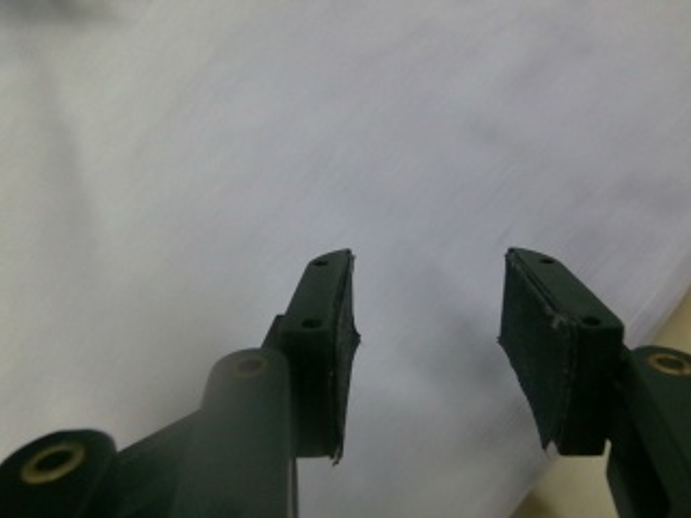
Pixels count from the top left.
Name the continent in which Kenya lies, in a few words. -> Africa.
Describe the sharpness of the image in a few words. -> Soft and slightly blurry.
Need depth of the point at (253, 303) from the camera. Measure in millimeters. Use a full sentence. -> Along the camera's viewing axis, the point at (253, 303) is 178 mm out.
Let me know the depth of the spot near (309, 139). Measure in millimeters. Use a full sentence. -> Looking through the camera, the spot near (309, 139) is about 211 mm away.
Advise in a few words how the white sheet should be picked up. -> Pinch a fold or edge gently.
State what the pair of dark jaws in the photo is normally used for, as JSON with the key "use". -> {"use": "gripping and holding objects"}
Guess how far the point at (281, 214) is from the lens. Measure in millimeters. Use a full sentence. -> Looking through the camera, the point at (281, 214) is about 195 mm away.
